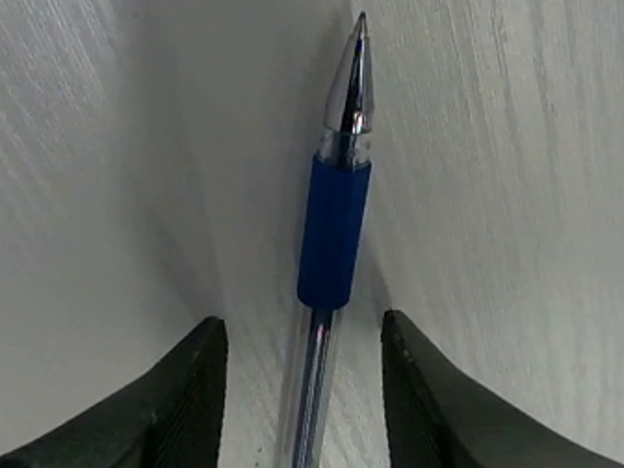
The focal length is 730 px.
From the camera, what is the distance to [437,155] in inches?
5.17

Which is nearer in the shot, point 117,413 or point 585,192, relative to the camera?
point 117,413

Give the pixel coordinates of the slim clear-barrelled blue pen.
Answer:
(335, 231)

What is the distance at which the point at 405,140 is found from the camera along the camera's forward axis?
5.10 inches

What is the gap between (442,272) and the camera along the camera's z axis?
0.145 m

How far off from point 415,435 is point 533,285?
6.3 cm

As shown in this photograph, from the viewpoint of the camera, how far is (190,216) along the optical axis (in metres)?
0.135

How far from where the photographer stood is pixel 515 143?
0.131 meters

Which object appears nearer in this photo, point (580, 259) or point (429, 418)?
point (429, 418)

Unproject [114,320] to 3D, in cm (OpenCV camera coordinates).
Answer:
(-4.0, 1.7, 14.6)

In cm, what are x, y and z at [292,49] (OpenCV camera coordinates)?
(-0.3, -3.0, 12.0)

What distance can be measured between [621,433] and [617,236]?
5.7cm

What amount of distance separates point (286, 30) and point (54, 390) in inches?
3.61

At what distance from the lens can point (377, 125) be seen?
0.128 meters

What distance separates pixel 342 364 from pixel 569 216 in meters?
0.055

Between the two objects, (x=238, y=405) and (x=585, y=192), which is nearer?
(x=585, y=192)

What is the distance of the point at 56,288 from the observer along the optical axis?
142 millimetres

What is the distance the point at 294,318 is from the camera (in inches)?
5.83
